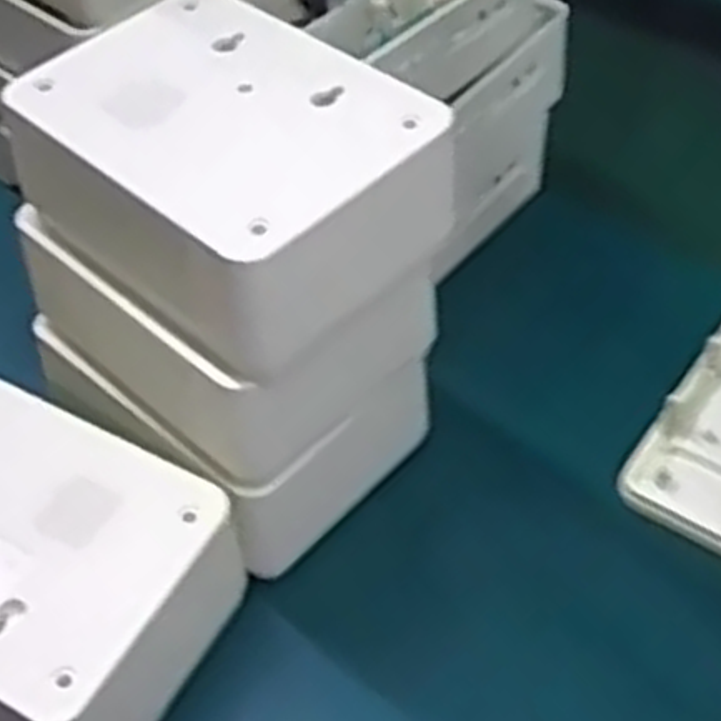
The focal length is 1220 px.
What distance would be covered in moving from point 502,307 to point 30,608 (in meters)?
0.28

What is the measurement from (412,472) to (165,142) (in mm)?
186

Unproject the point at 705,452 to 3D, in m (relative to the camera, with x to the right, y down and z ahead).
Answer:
(0.135, 0.035, 0.506)

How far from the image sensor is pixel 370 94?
1.382ft

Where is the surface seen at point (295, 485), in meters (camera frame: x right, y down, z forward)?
(-0.025, 0.046, 0.467)

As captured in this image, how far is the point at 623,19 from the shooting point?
952 millimetres

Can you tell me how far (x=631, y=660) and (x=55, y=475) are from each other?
0.721 feet

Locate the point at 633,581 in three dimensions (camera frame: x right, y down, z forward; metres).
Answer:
(0.103, 0.082, 0.491)

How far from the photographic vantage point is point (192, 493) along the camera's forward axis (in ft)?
1.48

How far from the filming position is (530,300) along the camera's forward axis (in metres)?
0.63

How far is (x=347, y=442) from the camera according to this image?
479 millimetres

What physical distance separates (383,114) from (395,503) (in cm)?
17.3

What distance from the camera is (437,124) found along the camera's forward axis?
412mm

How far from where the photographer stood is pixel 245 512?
45.8 cm

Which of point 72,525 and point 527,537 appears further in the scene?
point 527,537

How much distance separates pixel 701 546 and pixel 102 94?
0.28 metres

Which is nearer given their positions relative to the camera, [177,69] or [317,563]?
[177,69]

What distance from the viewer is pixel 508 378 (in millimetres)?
567

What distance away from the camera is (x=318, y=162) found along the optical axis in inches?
15.67

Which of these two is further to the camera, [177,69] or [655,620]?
[655,620]

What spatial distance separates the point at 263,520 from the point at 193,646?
0.05 meters
